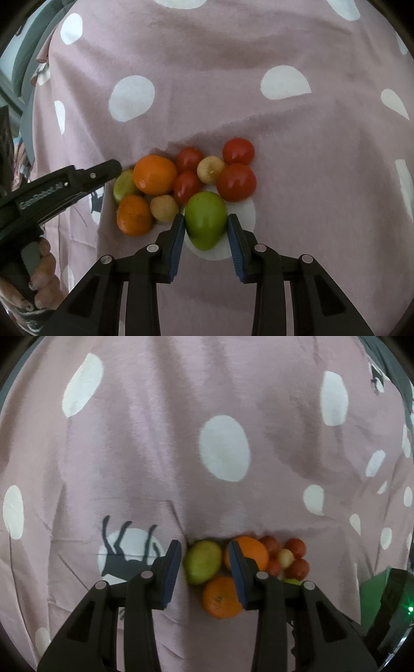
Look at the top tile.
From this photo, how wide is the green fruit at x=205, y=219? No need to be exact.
3 centimeters

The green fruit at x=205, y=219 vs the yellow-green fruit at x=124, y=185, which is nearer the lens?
The green fruit

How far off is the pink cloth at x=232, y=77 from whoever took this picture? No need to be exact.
16 centimeters

